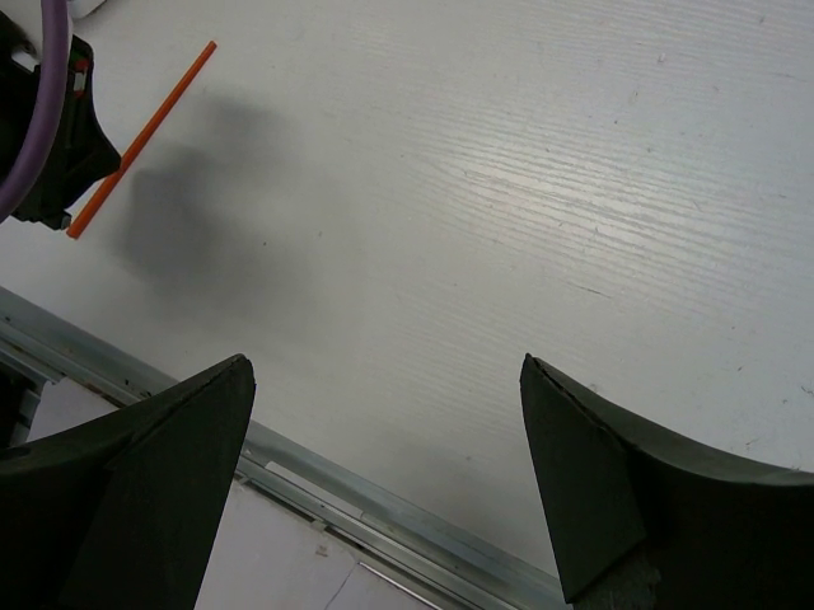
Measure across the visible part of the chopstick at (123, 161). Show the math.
Physical size ≈ 19.1 cm
Edges: (69, 237), (212, 41)
Apparent size = sqrt((212 - 69)^2 + (237 - 41)^2) = 243 px
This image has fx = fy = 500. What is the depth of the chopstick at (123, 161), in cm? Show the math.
Depth = focal length * physical size / apparent size = 500 * 19.1 / 243 = 39.3 cm
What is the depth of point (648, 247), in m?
0.263
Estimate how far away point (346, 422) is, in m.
0.315
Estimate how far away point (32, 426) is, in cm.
39.6
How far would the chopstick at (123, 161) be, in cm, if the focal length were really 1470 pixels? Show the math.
Depth = focal length * physical size / apparent size = 1470 * 19.1 / 243 = 115.5 cm
